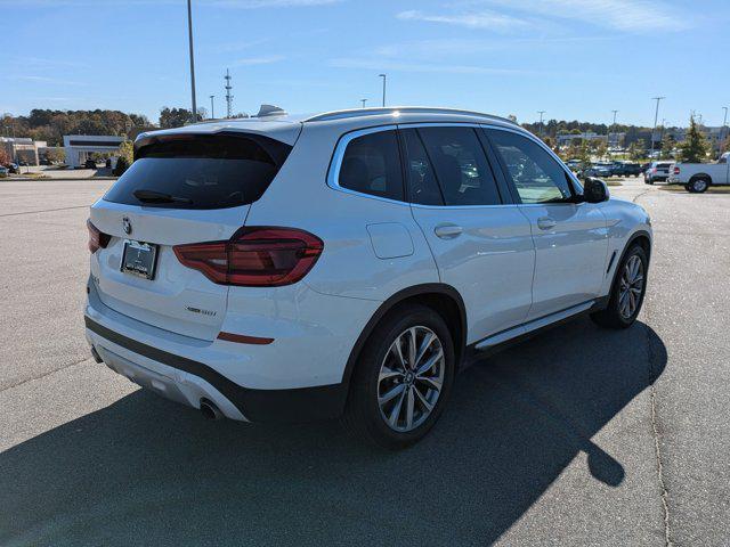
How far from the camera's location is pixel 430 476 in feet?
10.1

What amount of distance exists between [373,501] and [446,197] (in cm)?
171

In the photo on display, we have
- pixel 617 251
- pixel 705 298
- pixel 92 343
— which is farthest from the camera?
pixel 705 298

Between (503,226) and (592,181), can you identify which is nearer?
(503,226)

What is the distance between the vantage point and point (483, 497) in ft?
9.50

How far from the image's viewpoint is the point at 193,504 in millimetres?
2812

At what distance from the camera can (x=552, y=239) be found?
416 cm

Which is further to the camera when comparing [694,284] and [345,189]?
[694,284]

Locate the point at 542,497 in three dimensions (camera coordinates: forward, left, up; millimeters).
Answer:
(2902, -867, -1095)

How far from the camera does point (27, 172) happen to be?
65.4m

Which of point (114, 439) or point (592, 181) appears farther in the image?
point (592, 181)

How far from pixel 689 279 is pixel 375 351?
650cm

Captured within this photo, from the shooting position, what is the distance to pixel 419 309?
126 inches

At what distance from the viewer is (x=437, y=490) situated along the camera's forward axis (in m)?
2.96

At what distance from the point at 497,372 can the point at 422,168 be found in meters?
1.89

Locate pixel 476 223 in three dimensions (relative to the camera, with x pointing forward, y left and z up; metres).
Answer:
(3.51, -0.66, 0.29)

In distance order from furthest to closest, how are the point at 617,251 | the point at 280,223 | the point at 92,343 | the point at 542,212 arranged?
the point at 617,251, the point at 542,212, the point at 92,343, the point at 280,223

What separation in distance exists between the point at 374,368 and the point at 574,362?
2378mm

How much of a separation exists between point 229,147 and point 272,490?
1.71m

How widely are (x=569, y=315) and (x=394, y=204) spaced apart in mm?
2166

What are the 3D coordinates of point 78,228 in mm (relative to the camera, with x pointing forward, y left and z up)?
(12242, 5913, 929)

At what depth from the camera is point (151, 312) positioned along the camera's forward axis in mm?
2979

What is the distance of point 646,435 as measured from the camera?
3.52 m
